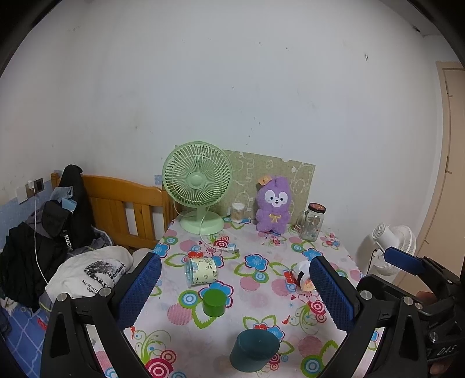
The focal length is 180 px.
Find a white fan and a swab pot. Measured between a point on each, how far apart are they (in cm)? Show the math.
White fan: pixel (386, 237), depth: about 62.1 cm
Swab pot: pixel (237, 213), depth: about 74.2 cm
Offset across the image: about 73.3 cm
Depth offset = 74.2 - 62.1 = 12.1 cm
Straight-line distance = sqrt(offset across the image^2 + depth offset^2) = sqrt(73.3^2 + 12.1^2) = 74.3 cm
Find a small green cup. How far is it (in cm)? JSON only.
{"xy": [214, 301], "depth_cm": 32.7}
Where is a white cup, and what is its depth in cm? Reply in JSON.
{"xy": [302, 275], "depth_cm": 41.7}
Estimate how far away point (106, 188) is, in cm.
72.3
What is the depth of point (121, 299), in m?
0.061
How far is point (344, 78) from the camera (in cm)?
53.6
